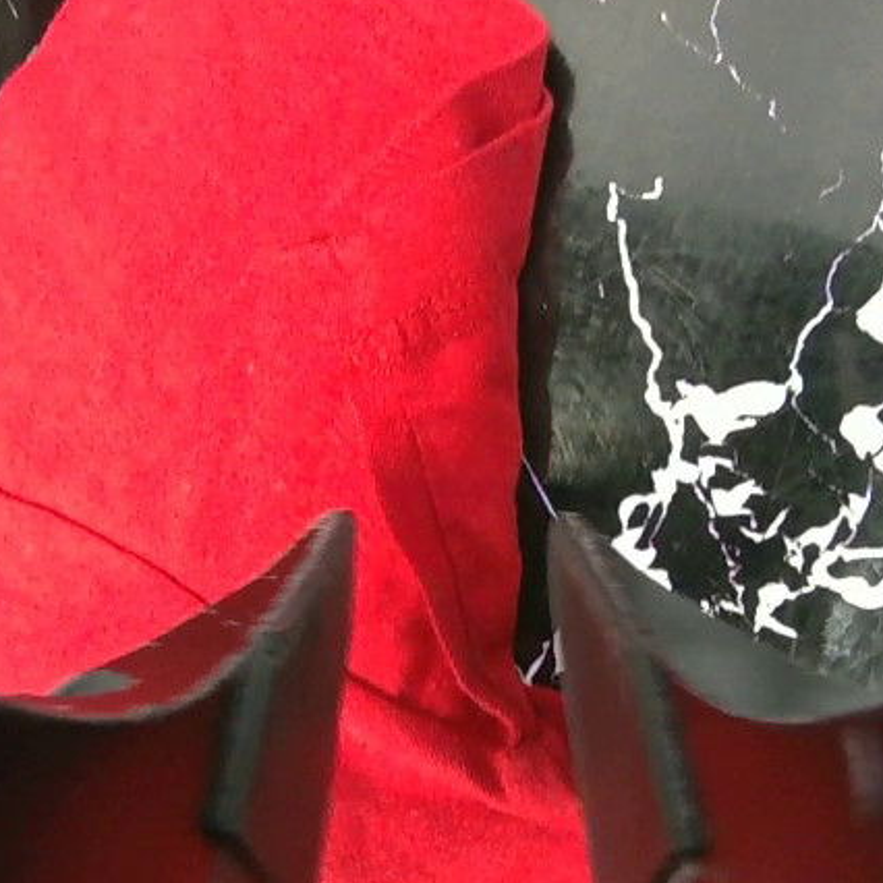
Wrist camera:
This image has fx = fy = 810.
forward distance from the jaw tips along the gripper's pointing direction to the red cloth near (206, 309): 6 centimetres
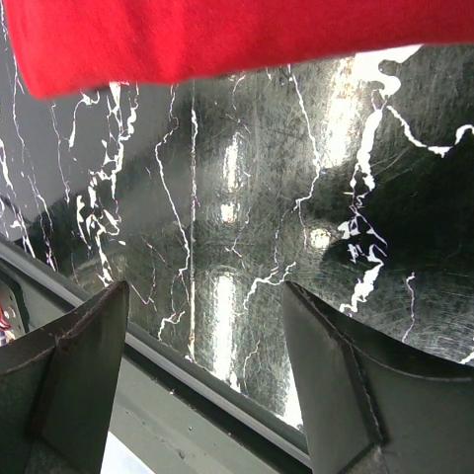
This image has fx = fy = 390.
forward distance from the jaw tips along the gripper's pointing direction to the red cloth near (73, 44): 10 centimetres
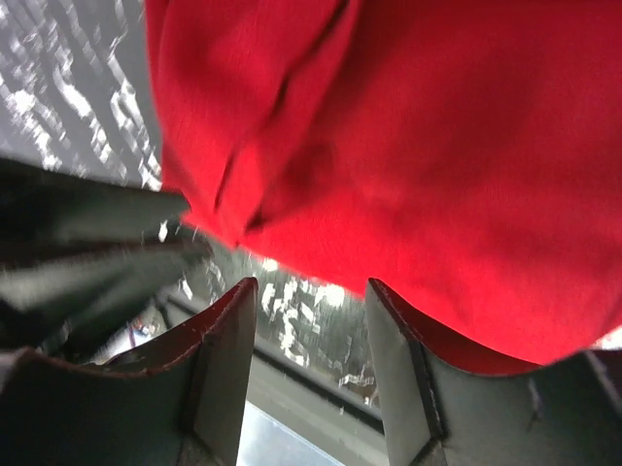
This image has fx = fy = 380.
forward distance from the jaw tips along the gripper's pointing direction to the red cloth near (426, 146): 3 centimetres
